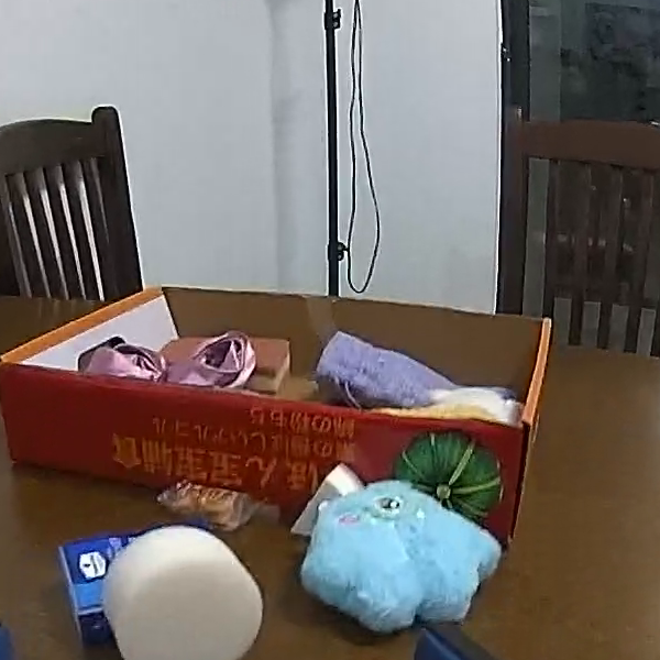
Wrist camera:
Query: How much is the width of the fluffy light-blue plush toy? Report lengths in cm.
Result: 8.1 cm
Query: What's the distance from my viewpoint to the white foam cylinder? Report lengths in cm.
Result: 31.4 cm
Query: checking depth order, the fluffy light-blue plush toy or the red cardboard box nearer the camera?
Result: the fluffy light-blue plush toy
